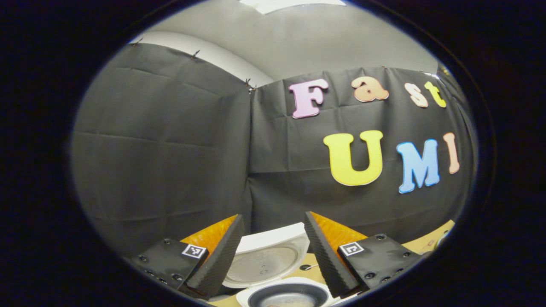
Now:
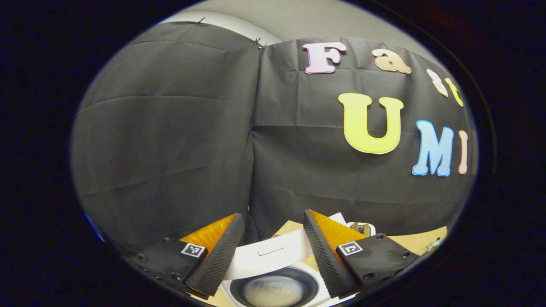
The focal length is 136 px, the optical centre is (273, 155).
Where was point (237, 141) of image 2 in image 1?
[235, 186]
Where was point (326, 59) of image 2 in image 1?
[311, 100]
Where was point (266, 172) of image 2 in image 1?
[265, 212]
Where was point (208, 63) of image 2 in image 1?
[205, 111]
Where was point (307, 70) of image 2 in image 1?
[294, 115]
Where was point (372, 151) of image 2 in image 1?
[358, 183]
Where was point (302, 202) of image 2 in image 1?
hidden
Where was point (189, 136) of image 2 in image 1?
[192, 182]
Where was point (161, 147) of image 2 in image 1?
[167, 191]
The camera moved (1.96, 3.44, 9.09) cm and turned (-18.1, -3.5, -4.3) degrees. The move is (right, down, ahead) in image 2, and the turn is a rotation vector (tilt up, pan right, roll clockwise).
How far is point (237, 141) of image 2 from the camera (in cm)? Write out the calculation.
Match in image 1: (235, 186)
Lens distortion: too large to triangulate
Depth: about 84.5 cm
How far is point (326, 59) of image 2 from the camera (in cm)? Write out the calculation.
Match in image 1: (311, 100)
Lens distortion: too large to triangulate
Depth: about 61.9 cm
